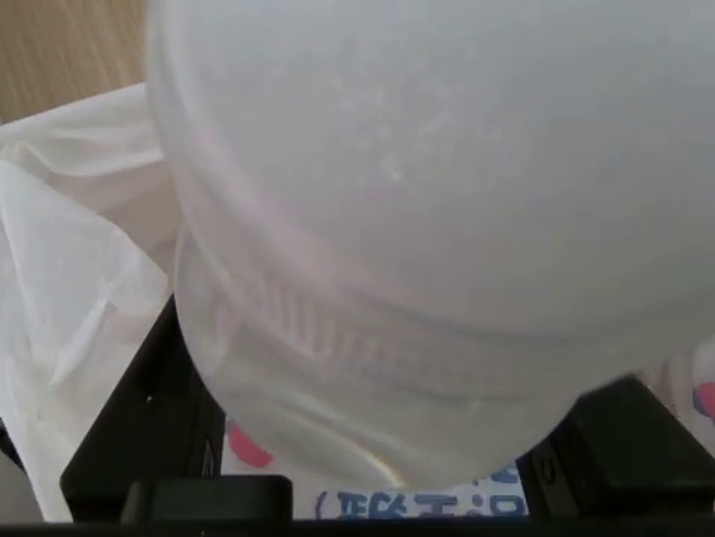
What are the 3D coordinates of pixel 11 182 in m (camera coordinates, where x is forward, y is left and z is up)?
(0.168, 0.129, 0.032)

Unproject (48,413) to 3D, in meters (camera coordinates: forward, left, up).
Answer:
(0.153, 0.103, -0.049)

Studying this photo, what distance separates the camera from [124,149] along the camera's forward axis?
0.185 m

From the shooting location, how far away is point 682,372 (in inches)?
8.97

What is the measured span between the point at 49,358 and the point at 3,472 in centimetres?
71.9

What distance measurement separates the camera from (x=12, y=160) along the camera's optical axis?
173 millimetres

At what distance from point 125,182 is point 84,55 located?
7.55 inches

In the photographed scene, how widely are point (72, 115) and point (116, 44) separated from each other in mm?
182

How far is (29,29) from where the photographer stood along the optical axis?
317 millimetres

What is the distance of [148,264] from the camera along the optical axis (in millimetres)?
178

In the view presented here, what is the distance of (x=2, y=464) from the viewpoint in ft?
2.222

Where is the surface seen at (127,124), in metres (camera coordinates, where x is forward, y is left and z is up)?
(0.184, 0.091, 0.057)

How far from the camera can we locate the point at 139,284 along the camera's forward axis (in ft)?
0.556

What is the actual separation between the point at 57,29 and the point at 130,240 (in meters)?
0.243

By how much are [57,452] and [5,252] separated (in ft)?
0.247

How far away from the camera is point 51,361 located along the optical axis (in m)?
0.158

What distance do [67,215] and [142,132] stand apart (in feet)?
0.142

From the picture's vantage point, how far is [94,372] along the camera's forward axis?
156 millimetres
